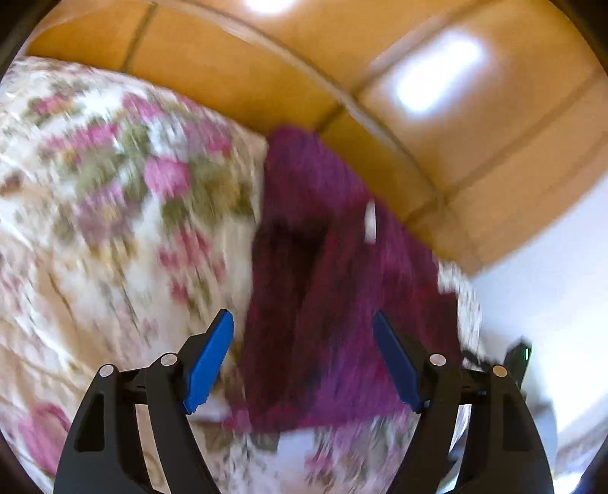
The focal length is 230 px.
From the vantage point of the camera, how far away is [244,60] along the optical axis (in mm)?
280

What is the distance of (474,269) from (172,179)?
125.1cm

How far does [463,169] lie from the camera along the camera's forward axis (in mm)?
477

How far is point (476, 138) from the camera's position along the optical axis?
0.396 metres

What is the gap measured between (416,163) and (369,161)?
0.121 meters

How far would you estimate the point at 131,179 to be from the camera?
174 millimetres

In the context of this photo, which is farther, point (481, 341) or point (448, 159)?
point (481, 341)

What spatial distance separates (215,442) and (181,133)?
12.71 inches

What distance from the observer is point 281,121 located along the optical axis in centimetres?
38.8

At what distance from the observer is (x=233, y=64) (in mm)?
283

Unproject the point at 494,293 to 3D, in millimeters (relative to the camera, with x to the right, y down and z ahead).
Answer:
(996, 216, 894)

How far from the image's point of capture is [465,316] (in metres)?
0.738

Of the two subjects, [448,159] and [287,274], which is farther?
[448,159]

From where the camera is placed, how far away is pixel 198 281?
0.607 ft

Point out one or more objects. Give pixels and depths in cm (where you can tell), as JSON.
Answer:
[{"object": "glossy orange-brown wooden panel", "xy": [266, 57], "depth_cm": 28.1}, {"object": "dark magenta knitted garment", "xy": [323, 266]}, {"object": "small white tag", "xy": [369, 224]}, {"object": "floral bedspread", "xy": [114, 190], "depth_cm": 15.9}]

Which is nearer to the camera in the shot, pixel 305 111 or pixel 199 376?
pixel 199 376

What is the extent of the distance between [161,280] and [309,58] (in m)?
0.387

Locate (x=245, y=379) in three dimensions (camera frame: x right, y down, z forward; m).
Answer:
(-0.045, 0.100, 0.160)
